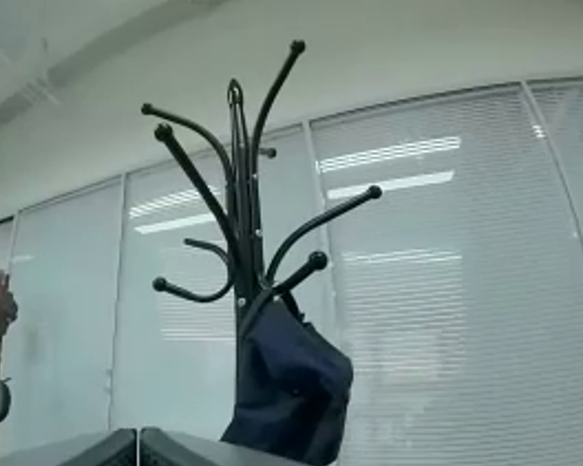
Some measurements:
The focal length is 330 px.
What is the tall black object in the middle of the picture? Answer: A coat rack
If I'm looking through this camera, how far away is the point at (447, 385)? Answer: Looks like 1.24m.
In this picture, how far from the camera is the point at (228, 358)? Answer: 1.37m, roughly.
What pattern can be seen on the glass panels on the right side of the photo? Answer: They show many thin horizontal lines, like closed window blinds.
what is distance of the point seen at (285, 378) to the camera Answer: 0.31m.
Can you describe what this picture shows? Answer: A black coat rack with curved arms holds a dark blue fabric item in front of a wall of glass panels with blinds, with two dark angled pieces at the bottom edge.
